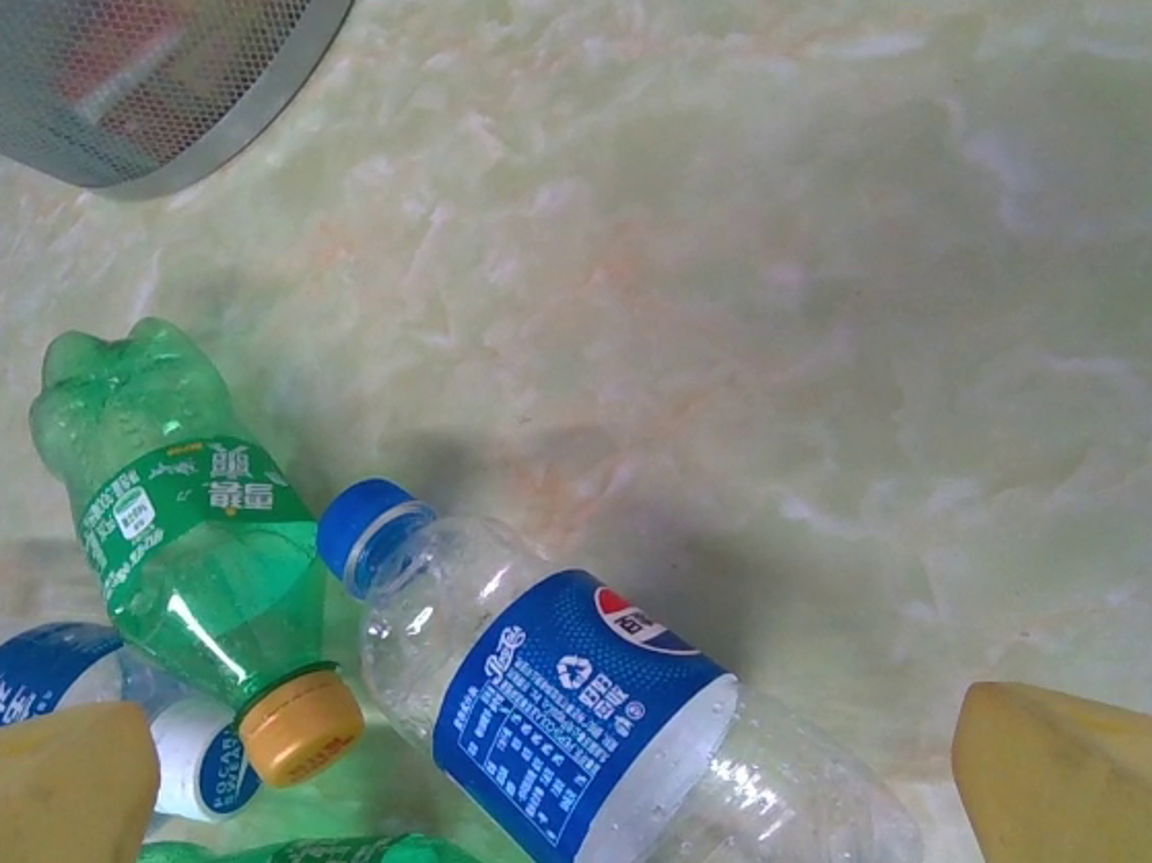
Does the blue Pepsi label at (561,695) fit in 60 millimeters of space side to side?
Yes.

